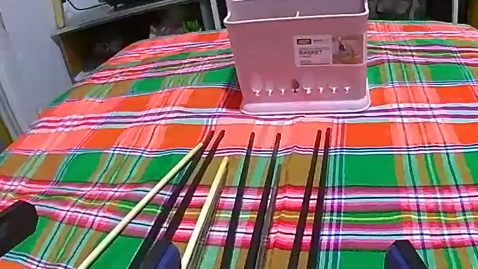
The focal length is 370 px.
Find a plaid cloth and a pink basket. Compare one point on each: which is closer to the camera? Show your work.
Plaid cloth: pixel (464, 159), depth ~ 29.4 cm
Pink basket: pixel (297, 28), depth ~ 34.4 cm
Depths: 29.4 < 34.4
Closer: plaid cloth
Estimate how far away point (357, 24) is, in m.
0.334
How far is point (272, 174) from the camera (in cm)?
31.9
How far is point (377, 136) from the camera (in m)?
0.342
